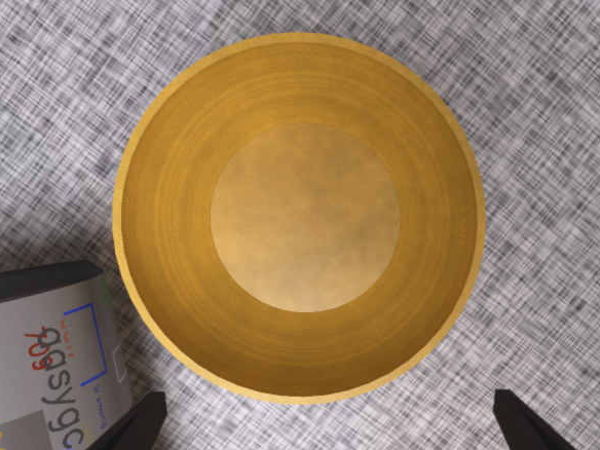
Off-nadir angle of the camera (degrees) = 5
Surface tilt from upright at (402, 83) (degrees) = 15
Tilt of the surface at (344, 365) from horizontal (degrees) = 63
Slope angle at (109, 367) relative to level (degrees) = 87
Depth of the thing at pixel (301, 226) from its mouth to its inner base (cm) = 3.5
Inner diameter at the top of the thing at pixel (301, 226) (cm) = 11.5
